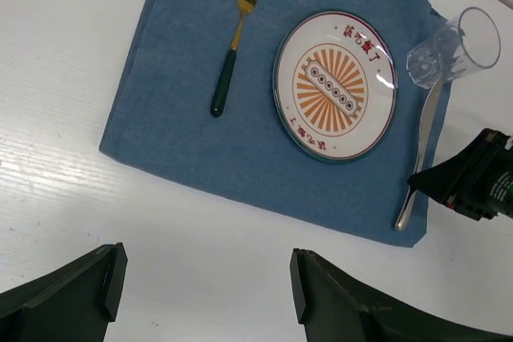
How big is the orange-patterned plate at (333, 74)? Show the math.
True span ≈ 19.6 cm
Edge pixels: (335, 11), (335, 160)
Span in pixels = 160 - 11 = 149 px
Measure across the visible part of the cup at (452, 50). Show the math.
True span ≈ 7.4 cm
Edge pixels: (441, 29), (465, 75)
Span in pixels = √((465 - 441)² + (75 - 29)²) = 52 px
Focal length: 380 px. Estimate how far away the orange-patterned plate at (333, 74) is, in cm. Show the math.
Distance from the camera = focal length · true span / span in pixels = 380 · 19.6 / 149 = 50.0 cm
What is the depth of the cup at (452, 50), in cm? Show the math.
Distance from the camera = focal length · true span / span in pixels = 380 · 7.4 / 52 = 54.1 cm
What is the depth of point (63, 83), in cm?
39.9
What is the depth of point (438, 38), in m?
0.53
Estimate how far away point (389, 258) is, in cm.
56.6
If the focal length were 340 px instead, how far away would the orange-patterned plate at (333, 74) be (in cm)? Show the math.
Distance from the camera = focal length · true span / span in pixels = 340 · 19.6 / 149 = 44.7 cm
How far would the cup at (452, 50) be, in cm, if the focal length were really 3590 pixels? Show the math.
Distance from the camera = focal length · true span / span in pixels = 3590 · 7.4 / 52 = 510.9 cm
